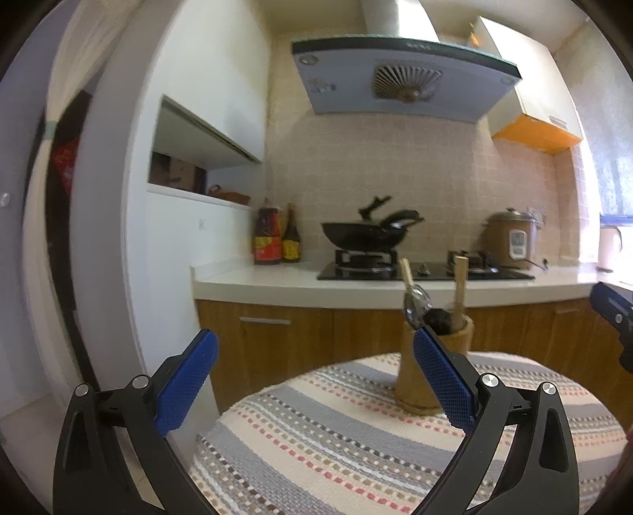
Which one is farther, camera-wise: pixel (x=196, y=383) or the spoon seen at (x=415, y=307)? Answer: The spoon seen at (x=415, y=307).
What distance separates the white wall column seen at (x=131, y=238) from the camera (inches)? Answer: 15.8 inches.
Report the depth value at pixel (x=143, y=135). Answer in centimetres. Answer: 38.6 centimetres.
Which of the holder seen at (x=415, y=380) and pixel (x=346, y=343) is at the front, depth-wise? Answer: The holder seen at (x=415, y=380).
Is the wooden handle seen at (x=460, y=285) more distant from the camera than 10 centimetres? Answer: Yep.
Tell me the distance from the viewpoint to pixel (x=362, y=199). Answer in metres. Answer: 1.120 metres.
